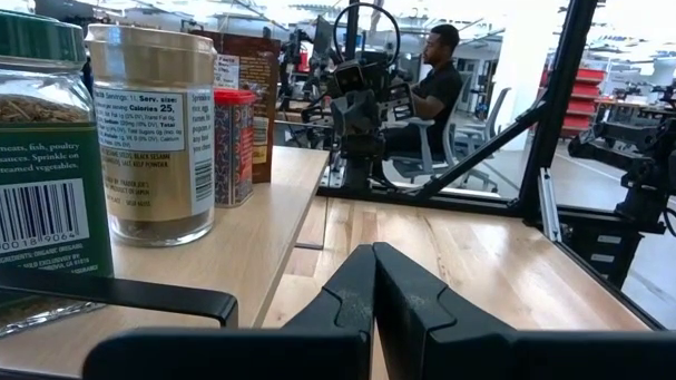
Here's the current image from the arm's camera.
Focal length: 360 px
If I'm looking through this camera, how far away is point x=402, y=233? That's 61.7 centimetres.
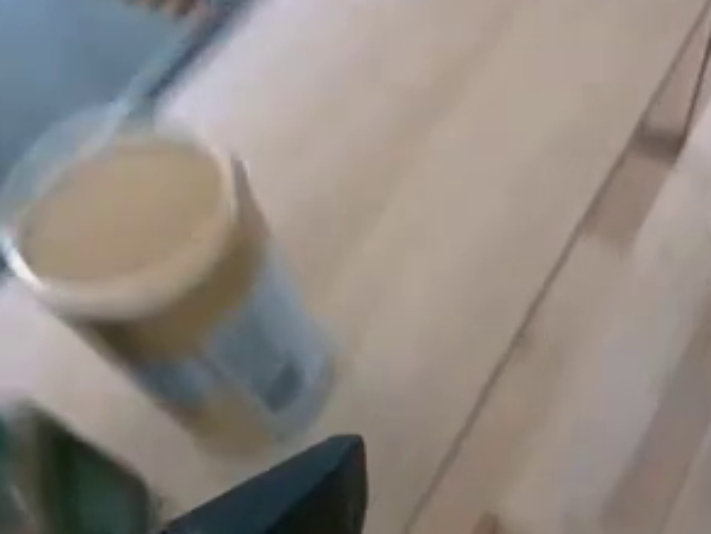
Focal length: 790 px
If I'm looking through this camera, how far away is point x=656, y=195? That's 48.2 centimetres.
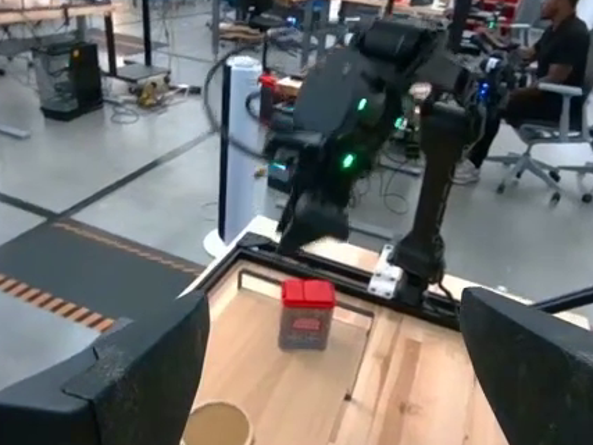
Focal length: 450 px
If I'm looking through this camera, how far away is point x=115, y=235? That's 234.7 centimetres.
